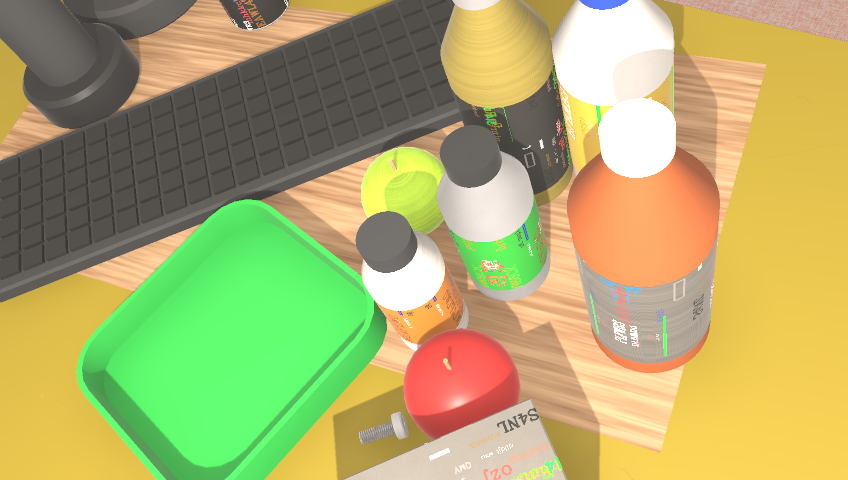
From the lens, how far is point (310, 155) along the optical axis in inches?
23.58

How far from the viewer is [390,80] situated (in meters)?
0.611

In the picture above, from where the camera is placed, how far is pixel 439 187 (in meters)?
0.460

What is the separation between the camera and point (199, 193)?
1.981 ft

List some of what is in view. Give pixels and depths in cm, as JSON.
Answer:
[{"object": "bolt", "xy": [386, 429], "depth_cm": 48.7}, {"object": "tray", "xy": [231, 348], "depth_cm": 54.9}]

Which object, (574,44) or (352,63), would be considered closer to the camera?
(574,44)

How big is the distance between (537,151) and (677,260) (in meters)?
0.154

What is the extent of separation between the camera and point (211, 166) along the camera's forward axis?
614 mm

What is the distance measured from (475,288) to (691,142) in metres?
0.168

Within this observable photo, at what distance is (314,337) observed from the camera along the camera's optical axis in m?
0.538

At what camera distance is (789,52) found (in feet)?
1.826

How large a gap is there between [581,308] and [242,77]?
1.062 feet

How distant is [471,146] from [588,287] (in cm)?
9.2

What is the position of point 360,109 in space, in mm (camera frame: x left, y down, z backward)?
(46, -94, -604)

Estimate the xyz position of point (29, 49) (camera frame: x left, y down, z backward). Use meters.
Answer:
(0.299, -0.144, -0.637)

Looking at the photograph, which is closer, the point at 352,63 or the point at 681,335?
the point at 681,335

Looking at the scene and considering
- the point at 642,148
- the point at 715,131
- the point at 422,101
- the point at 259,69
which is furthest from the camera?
the point at 259,69

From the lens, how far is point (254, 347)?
54.5 centimetres
